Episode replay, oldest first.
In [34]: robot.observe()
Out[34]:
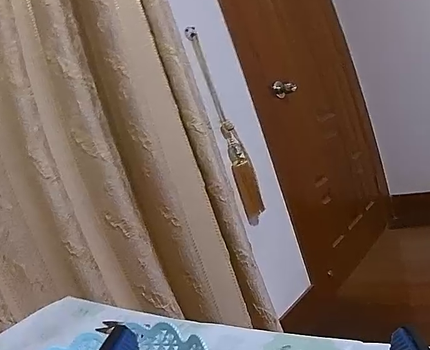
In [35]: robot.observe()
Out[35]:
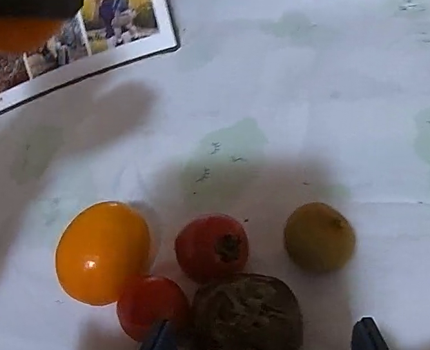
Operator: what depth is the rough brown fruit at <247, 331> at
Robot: 11.4 cm.
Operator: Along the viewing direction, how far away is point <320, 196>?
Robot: 17.8 cm.
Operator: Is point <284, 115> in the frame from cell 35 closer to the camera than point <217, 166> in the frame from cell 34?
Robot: Yep.
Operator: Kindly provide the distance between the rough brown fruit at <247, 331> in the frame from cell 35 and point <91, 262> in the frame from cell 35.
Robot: 6.7 cm.
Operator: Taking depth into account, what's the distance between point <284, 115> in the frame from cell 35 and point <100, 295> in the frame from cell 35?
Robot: 14.7 cm.
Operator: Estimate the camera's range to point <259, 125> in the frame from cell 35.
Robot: 23.1 cm.
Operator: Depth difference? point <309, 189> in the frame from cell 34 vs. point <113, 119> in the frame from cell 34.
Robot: 74.2 cm.
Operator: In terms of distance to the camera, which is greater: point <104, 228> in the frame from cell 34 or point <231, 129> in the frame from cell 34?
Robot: Point <231, 129> in the frame from cell 34.
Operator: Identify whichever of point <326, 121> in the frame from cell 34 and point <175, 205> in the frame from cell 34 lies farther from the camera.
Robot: Point <326, 121> in the frame from cell 34.
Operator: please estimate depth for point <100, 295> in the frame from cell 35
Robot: 14.7 cm.
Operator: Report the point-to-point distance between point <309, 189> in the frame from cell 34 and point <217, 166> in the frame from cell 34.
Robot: 77.2 cm.
